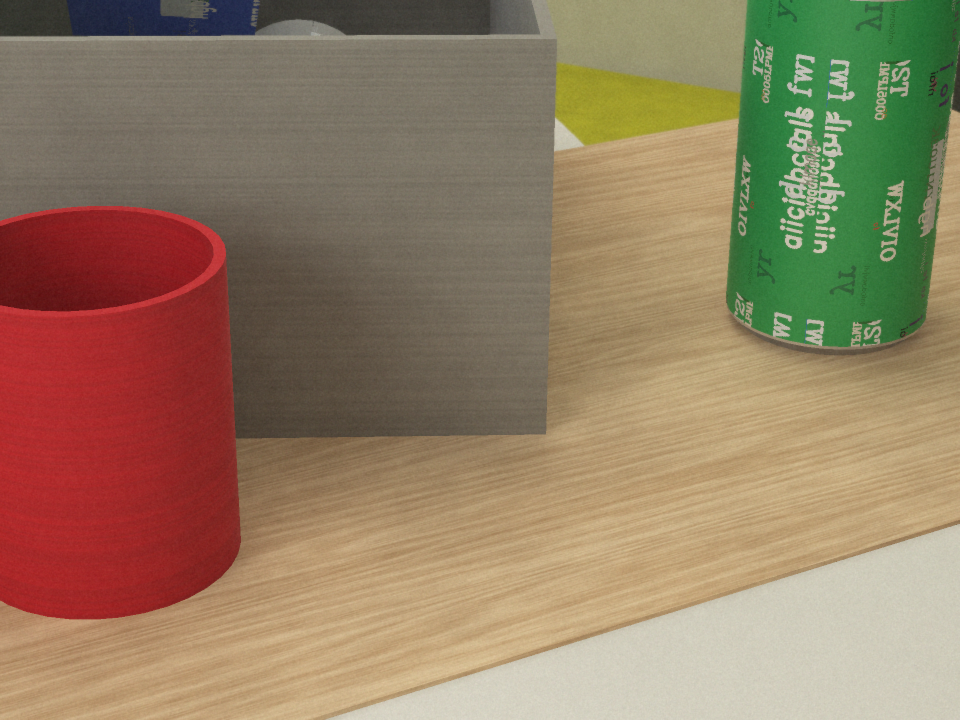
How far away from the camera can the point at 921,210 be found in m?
0.600

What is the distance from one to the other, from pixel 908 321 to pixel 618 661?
203 millimetres

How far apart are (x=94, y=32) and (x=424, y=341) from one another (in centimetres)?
23.2

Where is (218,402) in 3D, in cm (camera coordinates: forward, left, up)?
(47.7, 6.5, -1.1)

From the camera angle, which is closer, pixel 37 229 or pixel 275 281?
pixel 37 229

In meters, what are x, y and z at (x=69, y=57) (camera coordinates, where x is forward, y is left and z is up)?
(0.510, 0.109, 0.080)

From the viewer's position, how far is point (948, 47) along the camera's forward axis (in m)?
0.580

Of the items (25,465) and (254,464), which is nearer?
(25,465)

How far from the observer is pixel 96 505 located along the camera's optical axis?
463 millimetres

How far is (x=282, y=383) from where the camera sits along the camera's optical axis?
0.555 m

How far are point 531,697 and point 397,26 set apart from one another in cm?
38.8

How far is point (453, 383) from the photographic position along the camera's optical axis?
0.558 meters

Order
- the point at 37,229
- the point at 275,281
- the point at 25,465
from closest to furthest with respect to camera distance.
the point at 25,465
the point at 37,229
the point at 275,281

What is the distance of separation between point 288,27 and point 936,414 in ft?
0.956

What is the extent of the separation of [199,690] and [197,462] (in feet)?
0.188

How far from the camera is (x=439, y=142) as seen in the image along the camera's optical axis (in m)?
0.525

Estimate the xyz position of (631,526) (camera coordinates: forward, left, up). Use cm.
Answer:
(52.0, -4.1, -4.5)

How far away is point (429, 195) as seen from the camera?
1.746 ft

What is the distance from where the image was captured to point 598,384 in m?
0.597

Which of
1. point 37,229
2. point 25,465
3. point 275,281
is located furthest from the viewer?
point 275,281

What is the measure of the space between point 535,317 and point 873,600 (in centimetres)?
12.7

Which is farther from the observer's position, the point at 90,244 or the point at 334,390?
the point at 334,390

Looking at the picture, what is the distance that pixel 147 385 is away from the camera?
1.491 feet
